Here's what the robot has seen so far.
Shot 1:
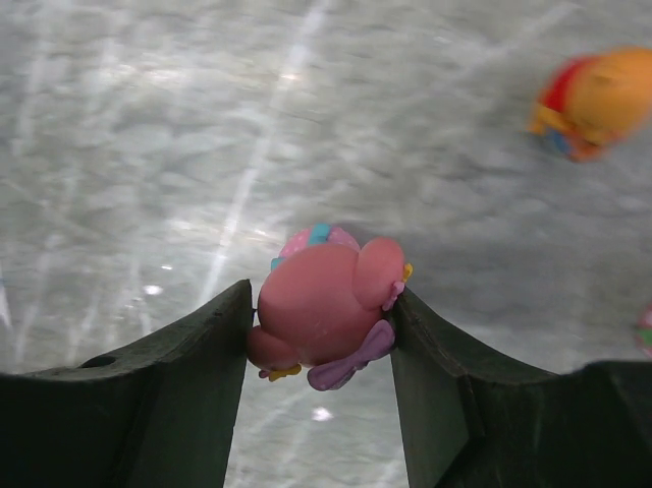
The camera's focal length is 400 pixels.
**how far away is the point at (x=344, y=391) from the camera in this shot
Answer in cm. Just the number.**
20.1

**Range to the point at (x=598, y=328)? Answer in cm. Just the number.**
17.8

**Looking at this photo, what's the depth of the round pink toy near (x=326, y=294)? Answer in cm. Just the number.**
12.1

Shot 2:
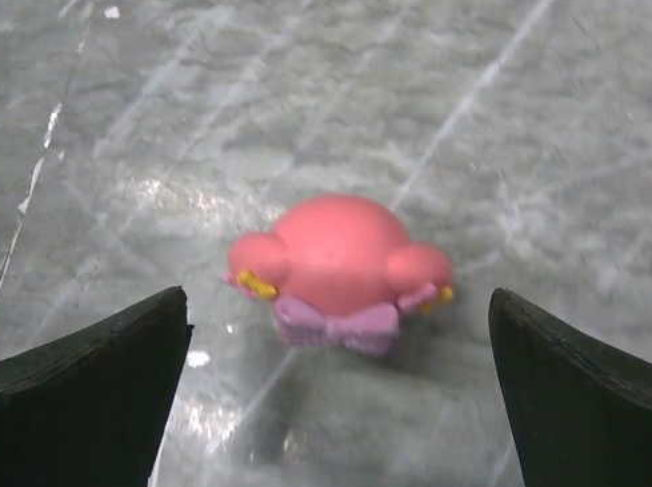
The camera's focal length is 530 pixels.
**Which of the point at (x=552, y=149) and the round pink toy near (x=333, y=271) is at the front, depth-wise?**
round pink toy near (x=333, y=271)

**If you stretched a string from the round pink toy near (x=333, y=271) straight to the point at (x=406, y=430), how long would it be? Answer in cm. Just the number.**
7.3

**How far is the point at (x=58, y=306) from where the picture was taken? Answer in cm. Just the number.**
19.8

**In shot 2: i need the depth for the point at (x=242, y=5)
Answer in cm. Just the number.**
20.4

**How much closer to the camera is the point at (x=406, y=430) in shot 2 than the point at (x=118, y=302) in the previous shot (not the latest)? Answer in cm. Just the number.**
3.1

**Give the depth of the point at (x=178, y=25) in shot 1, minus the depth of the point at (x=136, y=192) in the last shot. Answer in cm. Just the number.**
-3.8

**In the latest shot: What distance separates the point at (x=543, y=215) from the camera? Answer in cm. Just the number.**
17.3

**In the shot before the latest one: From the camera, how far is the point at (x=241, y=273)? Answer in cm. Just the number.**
19.0

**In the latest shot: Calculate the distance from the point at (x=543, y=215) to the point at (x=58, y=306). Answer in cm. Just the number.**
17.7

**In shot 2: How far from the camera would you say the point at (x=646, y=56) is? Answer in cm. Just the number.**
17.4

